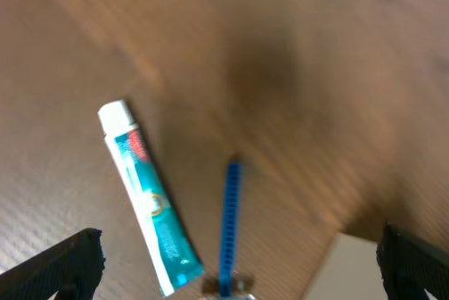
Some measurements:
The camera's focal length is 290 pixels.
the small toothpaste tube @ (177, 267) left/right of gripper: Left
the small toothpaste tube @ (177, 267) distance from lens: 0.221 m
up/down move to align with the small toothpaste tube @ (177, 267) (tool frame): Down: 0.112 m
